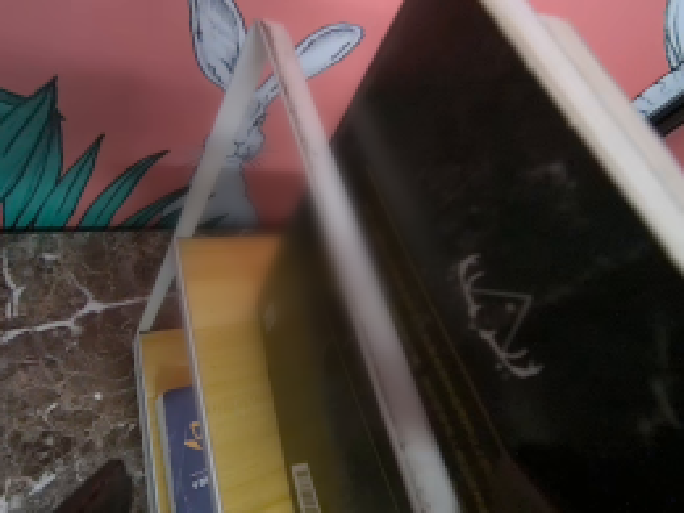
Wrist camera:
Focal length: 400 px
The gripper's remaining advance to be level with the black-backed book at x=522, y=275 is 1.3 cm.
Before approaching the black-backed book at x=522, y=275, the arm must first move 4.7 cm to the right and 4.4 cm up.
